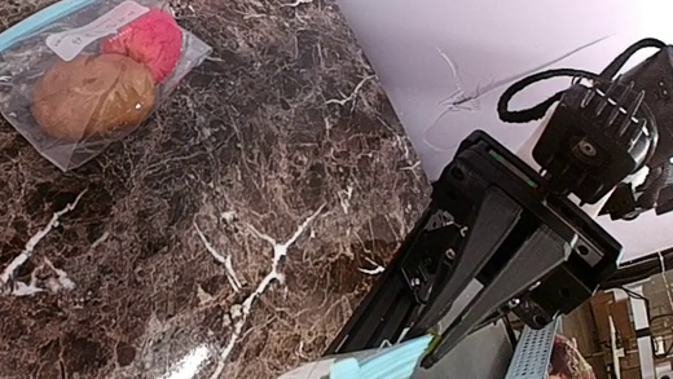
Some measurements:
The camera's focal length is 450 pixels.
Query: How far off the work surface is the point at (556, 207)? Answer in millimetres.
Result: 264 mm
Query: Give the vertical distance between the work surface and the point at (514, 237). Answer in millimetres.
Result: 242 mm
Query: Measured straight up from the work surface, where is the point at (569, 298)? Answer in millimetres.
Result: 257 mm
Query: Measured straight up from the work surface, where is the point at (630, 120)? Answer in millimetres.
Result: 308 mm
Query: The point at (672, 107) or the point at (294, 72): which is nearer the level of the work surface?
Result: The point at (294, 72)
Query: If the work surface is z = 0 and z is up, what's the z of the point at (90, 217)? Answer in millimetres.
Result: 0 mm
